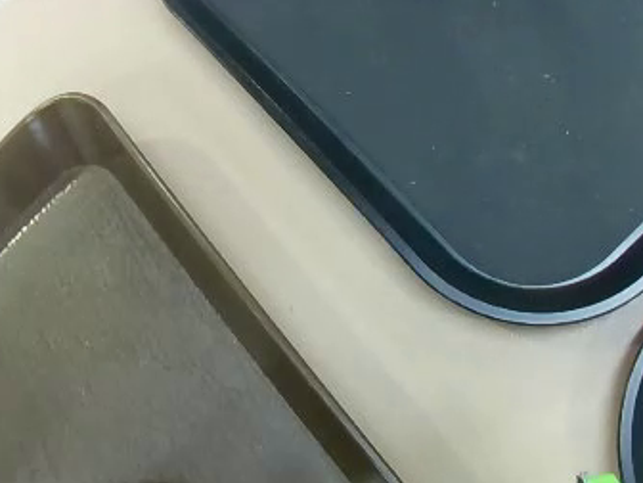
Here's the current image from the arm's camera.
Question: Looking at this photo, would you say the point at <490, 368> is nearer to the camera than the point at <289, 73>?
A: Yes B: No
Answer: A

Question: Estimate how far the point at <490, 368> lies from the point at <167, 273> in the physical scene.
A: 26.3 centimetres B: 12.6 centimetres
Answer: B

Question: What's the depth to the point at <448, 455>?
A: 41.3 centimetres B: 73.6 centimetres C: 23.1 centimetres D: 131.2 centimetres
Answer: C

Question: Distance from the point at <628, 223> to the point at <448, 455>?
A: 15.6 centimetres B: 10.5 centimetres
Answer: B

Question: Measure the point at <289, 73> to the point at <374, 114>, straight line.
A: 3.9 centimetres B: 2.5 centimetres
Answer: A

Question: Say the depth of the point at <60, 64>.
A: 42.4 centimetres B: 59.6 centimetres C: 30.1 centimetres D: 83.8 centimetres
Answer: C

